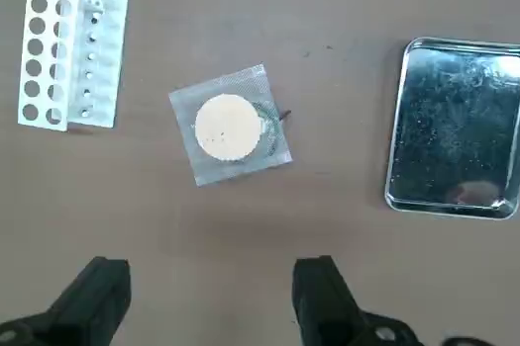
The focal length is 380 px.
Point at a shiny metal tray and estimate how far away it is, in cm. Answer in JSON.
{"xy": [464, 126], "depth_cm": 58.4}
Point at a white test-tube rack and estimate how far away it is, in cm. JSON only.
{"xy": [68, 43], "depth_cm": 50.6}
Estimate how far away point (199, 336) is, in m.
0.658
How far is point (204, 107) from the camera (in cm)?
47.7
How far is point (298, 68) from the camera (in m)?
0.587
